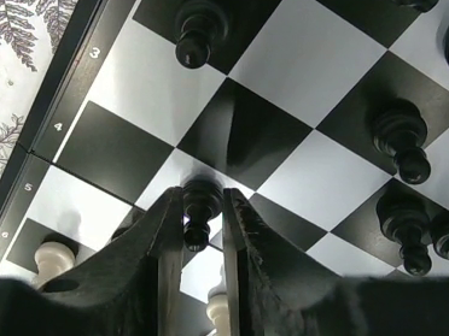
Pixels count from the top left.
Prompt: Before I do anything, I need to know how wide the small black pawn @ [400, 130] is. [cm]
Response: 1.4 cm

